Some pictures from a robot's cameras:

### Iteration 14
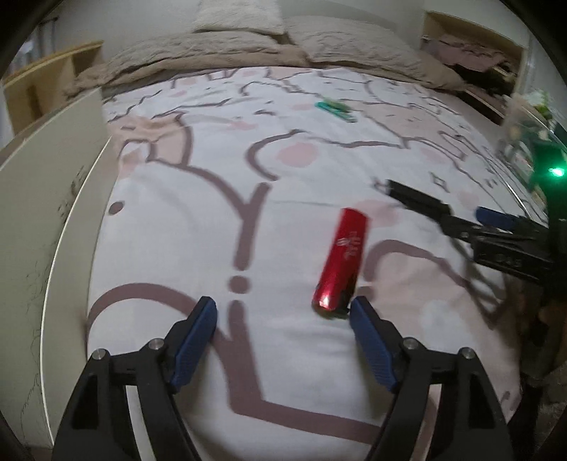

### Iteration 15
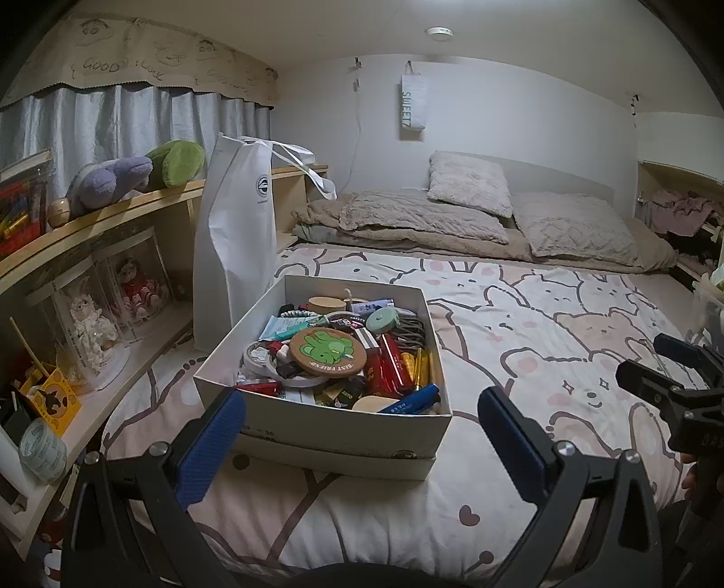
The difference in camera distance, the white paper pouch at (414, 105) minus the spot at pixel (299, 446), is seventy-six centimetres.
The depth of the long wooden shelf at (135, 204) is thirty-three centimetres.
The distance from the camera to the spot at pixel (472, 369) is forty-six centimetres.
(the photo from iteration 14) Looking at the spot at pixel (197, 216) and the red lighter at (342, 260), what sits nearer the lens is the red lighter at (342, 260).
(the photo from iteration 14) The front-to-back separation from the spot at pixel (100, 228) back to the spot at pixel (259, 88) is twenty-two centimetres.
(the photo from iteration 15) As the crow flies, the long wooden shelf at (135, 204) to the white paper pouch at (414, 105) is one hundred twenty-two centimetres.
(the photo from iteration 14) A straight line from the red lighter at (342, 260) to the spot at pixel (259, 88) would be forty-three centimetres long.
